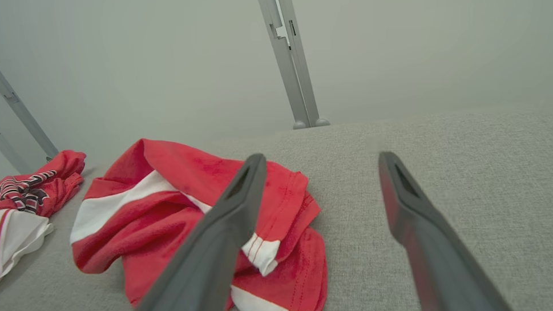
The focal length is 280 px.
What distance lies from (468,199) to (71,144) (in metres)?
1.311

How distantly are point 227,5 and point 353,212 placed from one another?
0.619 m

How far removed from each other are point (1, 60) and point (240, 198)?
1.333 metres

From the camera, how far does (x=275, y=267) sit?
0.214 meters

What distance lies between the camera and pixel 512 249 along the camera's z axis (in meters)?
0.186

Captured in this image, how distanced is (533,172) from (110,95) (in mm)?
1067

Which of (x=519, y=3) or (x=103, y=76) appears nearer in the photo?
(x=519, y=3)

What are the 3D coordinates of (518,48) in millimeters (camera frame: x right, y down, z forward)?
(522, -230, 527)

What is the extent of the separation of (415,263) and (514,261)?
6.82 inches

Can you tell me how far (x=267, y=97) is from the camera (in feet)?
2.573

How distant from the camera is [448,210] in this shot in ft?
0.755

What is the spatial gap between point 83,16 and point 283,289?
94.7cm

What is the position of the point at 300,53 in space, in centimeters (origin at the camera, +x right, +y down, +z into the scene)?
(6.1, -25.4, 68.9)

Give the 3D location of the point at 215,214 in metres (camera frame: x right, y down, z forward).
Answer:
(-0.017, 0.017, 0.084)

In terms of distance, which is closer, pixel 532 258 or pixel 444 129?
pixel 532 258

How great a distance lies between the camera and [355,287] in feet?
0.675

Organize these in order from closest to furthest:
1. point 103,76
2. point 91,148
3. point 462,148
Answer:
point 462,148, point 103,76, point 91,148

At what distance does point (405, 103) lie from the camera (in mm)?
672

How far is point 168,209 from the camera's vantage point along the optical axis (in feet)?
0.794

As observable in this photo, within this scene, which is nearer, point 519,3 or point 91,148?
point 519,3

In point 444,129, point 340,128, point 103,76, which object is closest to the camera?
point 444,129

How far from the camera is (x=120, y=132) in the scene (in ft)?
3.380

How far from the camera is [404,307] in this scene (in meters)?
0.184
